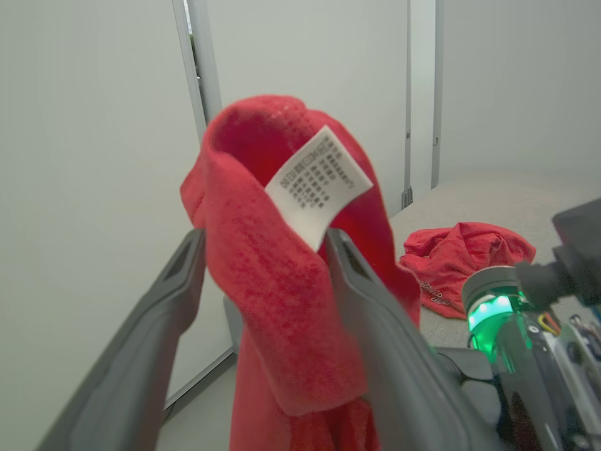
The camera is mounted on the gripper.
(1) For my depth test, please say which of the spot at x=536, y=215 and the spot at x=57, y=310 is the farther object.
Solution: spot at x=536, y=215
(2) How much distance separates the camera from the spot at x=409, y=24 (inches)? Leave out the unit.
Solution: 51.9
(3) what is distance between the spot at x=409, y=24 and the spot at x=491, y=146
Report lengths in inches. Leave out the unit.
Solution: 24.9
(4) the spot at x=188, y=374 vs the spot at x=148, y=93, which is further away
Solution: spot at x=188, y=374
(5) Is the spot at x=136, y=197 or the spot at x=491, y=146 the nearer one?
Solution: spot at x=136, y=197
